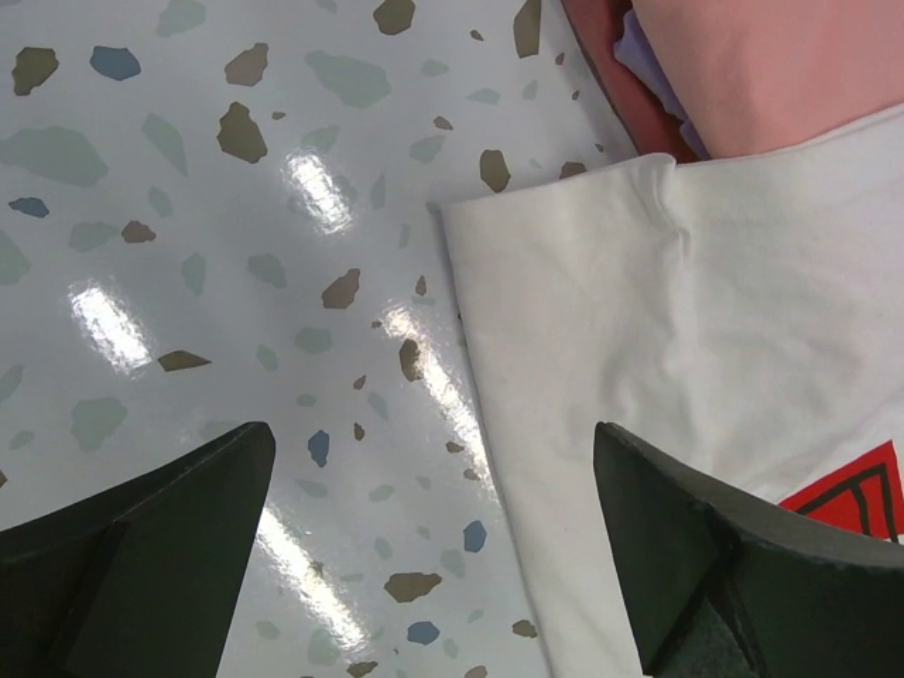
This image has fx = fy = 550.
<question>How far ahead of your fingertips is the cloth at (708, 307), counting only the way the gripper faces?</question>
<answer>Looks like 9.0 centimetres.</answer>
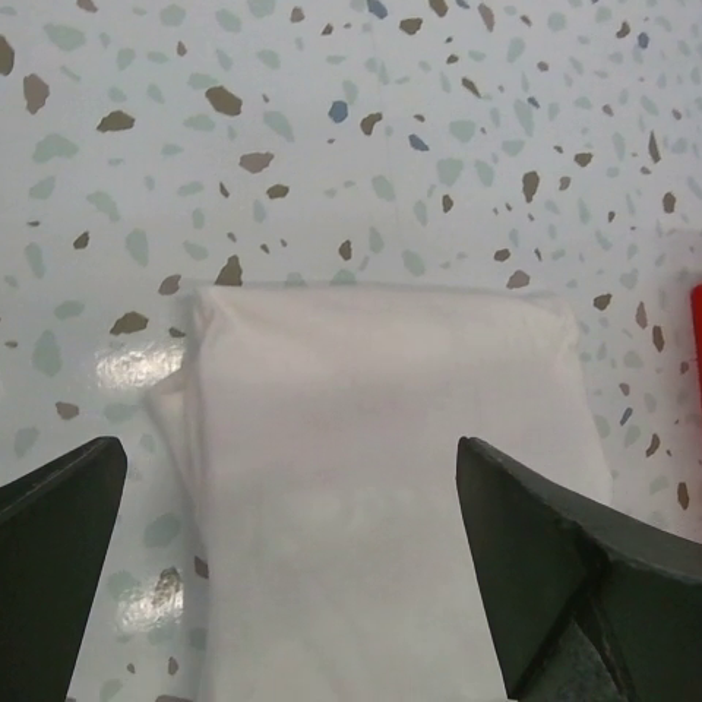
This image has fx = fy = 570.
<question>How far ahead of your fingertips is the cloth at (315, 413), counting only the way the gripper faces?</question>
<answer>Looks like 11.0 centimetres.</answer>
